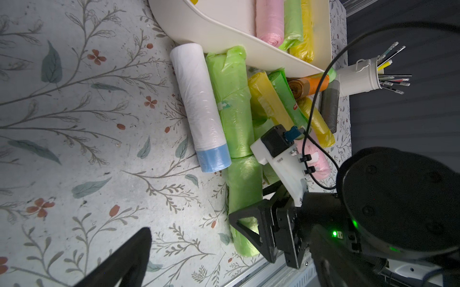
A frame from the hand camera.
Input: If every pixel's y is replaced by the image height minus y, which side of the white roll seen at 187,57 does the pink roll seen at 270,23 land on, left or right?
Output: right
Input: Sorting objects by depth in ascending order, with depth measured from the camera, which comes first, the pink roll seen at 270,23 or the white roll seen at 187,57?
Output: the white roll
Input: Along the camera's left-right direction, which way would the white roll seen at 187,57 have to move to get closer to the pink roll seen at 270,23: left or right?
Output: right
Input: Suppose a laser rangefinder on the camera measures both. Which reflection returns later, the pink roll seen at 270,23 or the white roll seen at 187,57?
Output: the pink roll
